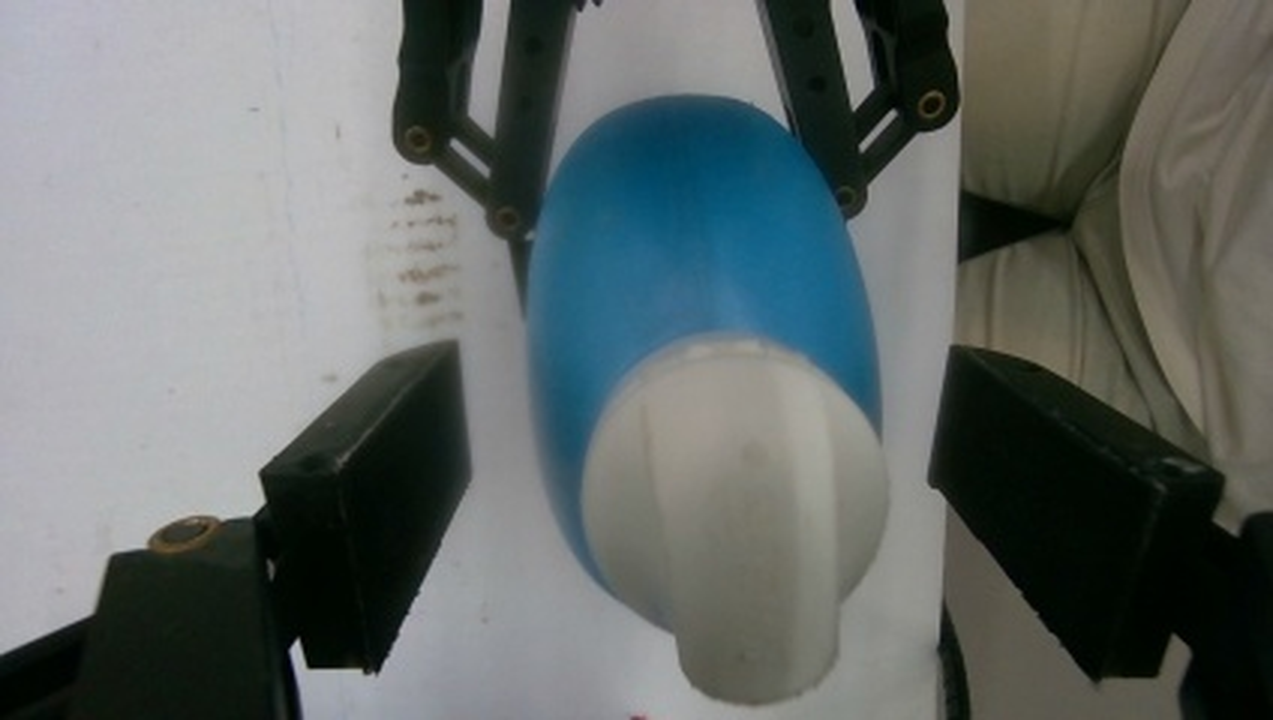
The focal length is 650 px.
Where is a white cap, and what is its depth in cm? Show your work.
Position in the image: (737, 478)
Endpoints: (677, 644), (788, 353)
Apparent size = √((788 - 677)² + (644 - 353)²) = 311 px
True size ≈ 3.3 cm
Distance = focal length · true size / apparent size = 650 · 3.3 / 311 = 6.9 cm
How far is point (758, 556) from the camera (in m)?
0.064
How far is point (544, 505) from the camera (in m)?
0.310
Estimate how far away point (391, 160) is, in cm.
29.0
